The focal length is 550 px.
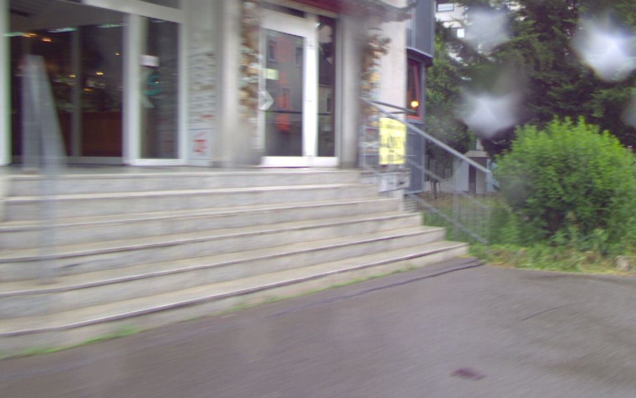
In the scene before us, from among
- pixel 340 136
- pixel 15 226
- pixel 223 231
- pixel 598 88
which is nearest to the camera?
pixel 15 226

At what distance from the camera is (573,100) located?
43.0 ft

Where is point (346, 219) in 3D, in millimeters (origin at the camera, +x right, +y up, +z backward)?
(336, -224, -6314)

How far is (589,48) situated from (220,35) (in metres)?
9.03

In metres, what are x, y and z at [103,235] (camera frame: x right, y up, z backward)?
(-1.77, -0.29, -4.85)

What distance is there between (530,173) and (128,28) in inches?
250

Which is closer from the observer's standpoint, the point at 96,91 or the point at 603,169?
the point at 603,169

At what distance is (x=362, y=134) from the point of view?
9507 mm

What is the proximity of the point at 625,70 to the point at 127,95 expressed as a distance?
32.1 feet

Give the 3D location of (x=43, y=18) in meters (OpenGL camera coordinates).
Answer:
(-4.90, 3.14, -10.35)

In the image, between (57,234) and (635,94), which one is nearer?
(57,234)

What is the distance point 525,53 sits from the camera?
43.9 ft

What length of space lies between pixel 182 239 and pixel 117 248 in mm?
546

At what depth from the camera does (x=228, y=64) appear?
7.94 meters

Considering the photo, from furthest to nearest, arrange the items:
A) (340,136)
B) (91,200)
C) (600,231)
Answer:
(340,136)
(600,231)
(91,200)

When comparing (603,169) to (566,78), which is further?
(566,78)

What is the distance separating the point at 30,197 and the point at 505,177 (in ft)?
21.6

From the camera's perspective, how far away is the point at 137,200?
5.35 metres

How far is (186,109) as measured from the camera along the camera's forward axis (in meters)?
8.90

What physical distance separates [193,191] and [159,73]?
4503 millimetres

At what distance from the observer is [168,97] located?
918 cm

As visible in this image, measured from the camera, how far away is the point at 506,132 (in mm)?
14533

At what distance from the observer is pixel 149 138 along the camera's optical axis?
9.71 m
